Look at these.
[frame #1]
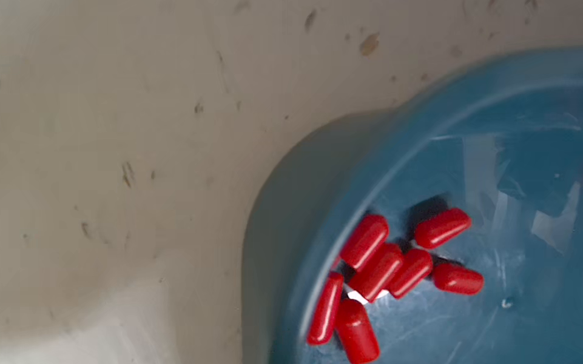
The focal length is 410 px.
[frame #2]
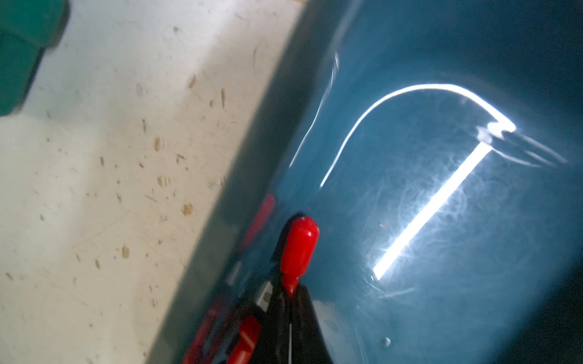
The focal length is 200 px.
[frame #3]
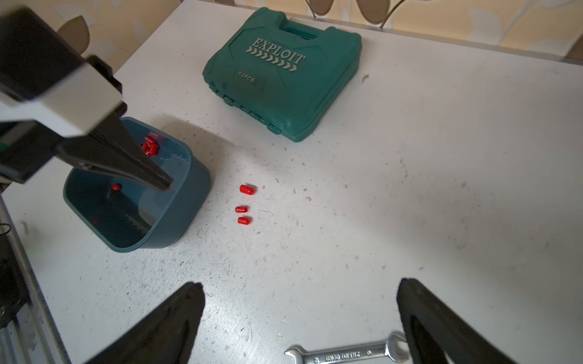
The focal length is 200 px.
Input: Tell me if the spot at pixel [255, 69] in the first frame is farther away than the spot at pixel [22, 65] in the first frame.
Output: yes
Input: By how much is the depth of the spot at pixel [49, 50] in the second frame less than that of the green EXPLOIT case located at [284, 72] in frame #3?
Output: 23.6 cm
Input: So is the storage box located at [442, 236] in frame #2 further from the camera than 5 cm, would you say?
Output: yes
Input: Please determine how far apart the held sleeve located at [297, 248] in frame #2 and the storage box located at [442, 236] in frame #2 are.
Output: ~6.0 cm
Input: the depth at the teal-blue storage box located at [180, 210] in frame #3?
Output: ~30.1 cm
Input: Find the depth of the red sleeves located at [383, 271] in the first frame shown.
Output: ~13.4 cm
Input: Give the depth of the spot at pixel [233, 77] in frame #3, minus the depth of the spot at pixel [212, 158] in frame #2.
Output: 26.1 cm
